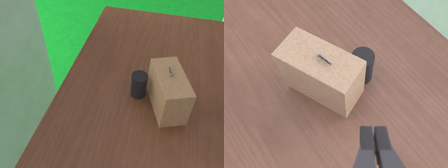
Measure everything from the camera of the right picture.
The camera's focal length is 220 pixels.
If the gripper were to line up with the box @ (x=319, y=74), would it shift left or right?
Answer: left
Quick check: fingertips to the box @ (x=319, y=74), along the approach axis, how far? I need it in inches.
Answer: 7.1 in
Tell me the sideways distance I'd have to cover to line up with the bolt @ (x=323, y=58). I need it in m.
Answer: left: 0.058 m
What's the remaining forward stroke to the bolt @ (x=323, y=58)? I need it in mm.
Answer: 194 mm
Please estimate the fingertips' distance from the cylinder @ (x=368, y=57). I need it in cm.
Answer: 24.5 cm
